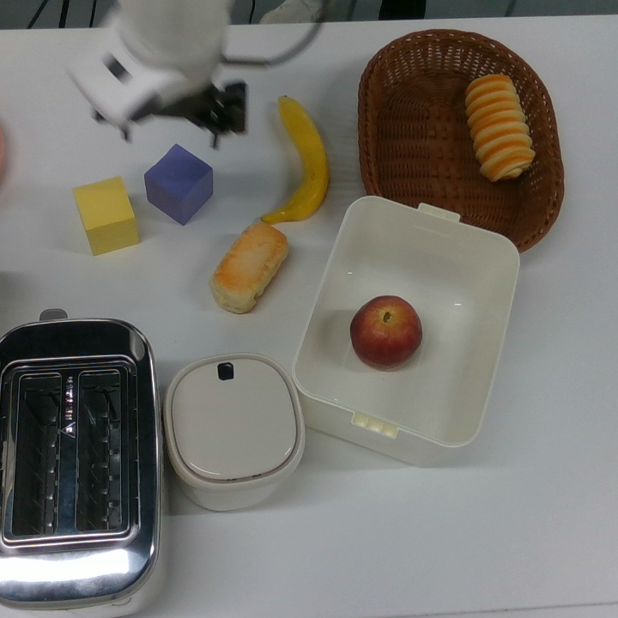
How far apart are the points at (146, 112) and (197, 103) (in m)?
0.06
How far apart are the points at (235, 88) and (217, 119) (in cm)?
5.7
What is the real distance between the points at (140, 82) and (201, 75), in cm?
5.4
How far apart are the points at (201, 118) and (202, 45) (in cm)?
15.3
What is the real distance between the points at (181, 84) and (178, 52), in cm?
3.9
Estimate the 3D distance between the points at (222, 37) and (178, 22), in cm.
6.8
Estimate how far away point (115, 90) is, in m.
0.60
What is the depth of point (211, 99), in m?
0.71
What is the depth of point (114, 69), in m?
0.60
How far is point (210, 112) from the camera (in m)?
0.75
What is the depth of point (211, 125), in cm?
74.5
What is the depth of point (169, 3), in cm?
51.8
